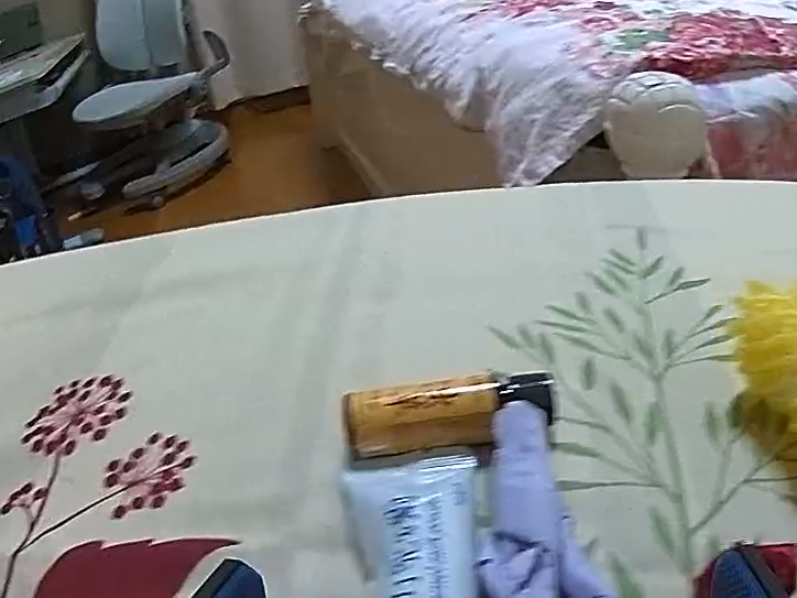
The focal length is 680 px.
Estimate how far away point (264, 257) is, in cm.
35.4
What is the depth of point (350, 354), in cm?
28.1
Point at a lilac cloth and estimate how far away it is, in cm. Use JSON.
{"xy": [534, 568], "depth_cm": 17.6}
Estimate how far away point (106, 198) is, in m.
2.092
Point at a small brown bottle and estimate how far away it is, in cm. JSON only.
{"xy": [430, 414], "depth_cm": 22.1}
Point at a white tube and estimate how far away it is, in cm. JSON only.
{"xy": [412, 513], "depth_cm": 18.6}
